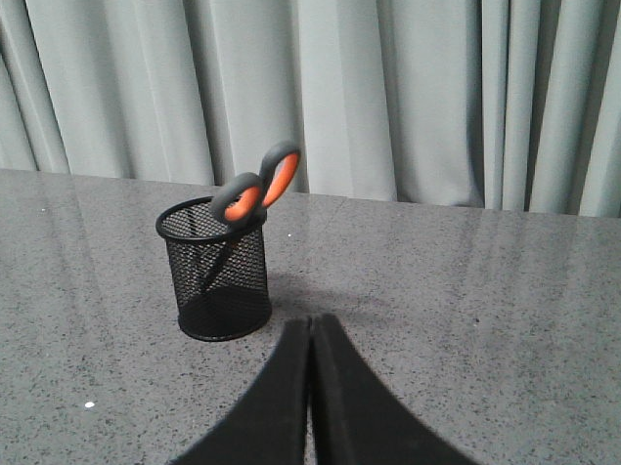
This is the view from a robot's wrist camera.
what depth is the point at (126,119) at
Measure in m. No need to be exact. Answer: 0.77 meters
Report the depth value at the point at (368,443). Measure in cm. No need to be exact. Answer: 7 centimeters
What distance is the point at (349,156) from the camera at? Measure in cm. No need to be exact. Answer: 64 centimeters
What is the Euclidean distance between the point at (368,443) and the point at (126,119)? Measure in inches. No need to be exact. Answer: 31 inches
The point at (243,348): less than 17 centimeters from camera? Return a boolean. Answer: False
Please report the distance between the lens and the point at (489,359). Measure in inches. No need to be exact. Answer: 14 inches
